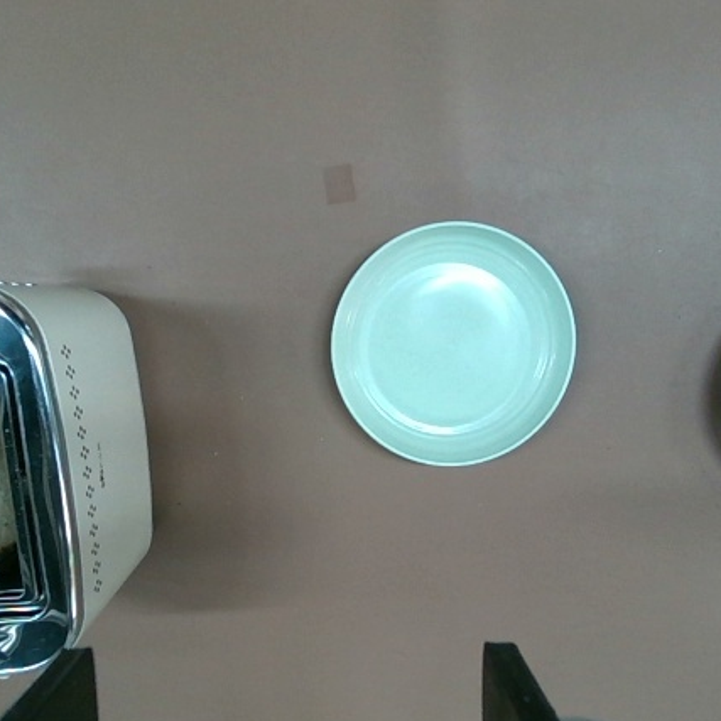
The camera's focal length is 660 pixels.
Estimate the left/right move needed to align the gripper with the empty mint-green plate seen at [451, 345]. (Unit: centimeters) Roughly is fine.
11 cm right.
